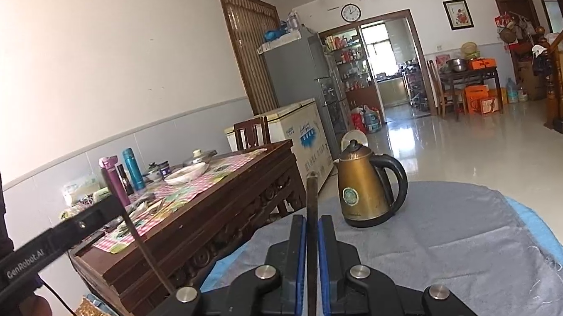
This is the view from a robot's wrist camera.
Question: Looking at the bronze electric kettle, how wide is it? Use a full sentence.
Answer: The estimated width of the bronze electric kettle is 19.1 centimetres.

